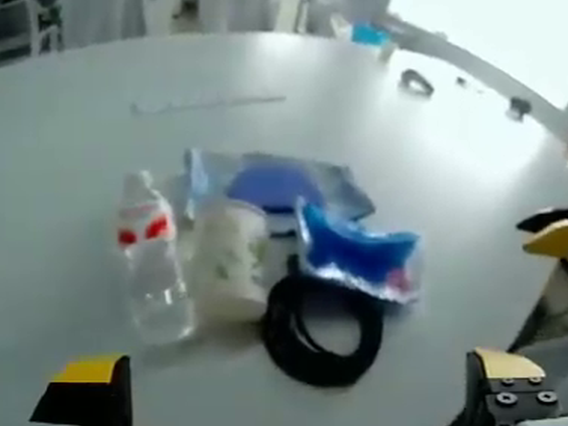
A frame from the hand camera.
| estimated 3D distance, the spot at pixel <97, 8> to the spot at pixel <32, 316> | 151.2cm. |
| farther object (the spot at pixel <381, 405> | the spot at pixel <452, 363>) | The spot at pixel <452, 363>. |
| the spot at pixel <235, 23>/the spot at pixel <73, 110> closer to camera | The spot at pixel <73, 110>. |
| depth reading for the spot at pixel <380, 422> | 20.7cm. |
| the spot at pixel <97, 8> depth from viewpoint | 107.7cm. |
